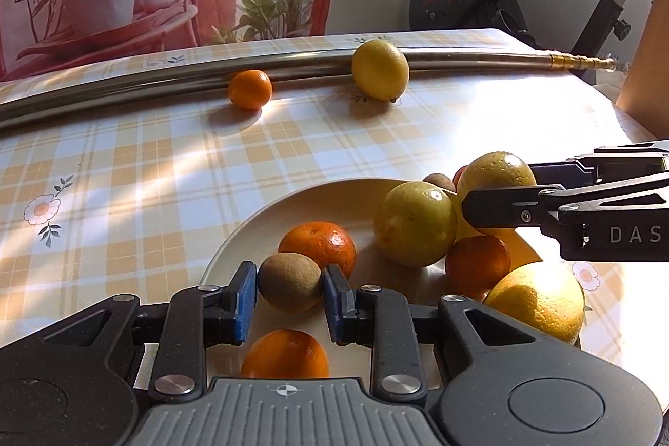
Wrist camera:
The nearer to the camera, of the long metal pole at pixel (90, 90) and the checked tablecloth at pixel (90, 182), is the checked tablecloth.
The nearer to the camera, of the cream plate at pixel (243, 239) and the lemon at pixel (380, 70), is the cream plate.
The nearer to the camera, of the brown kiwi at pixel (290, 281) and the loose mandarin at pixel (250, 89), is the brown kiwi.
The distance from the cream plate at pixel (243, 239) to the lemon at pixel (380, 70) is 0.220 m.
The loose mandarin at pixel (250, 89) is approximately 0.039 m in width.
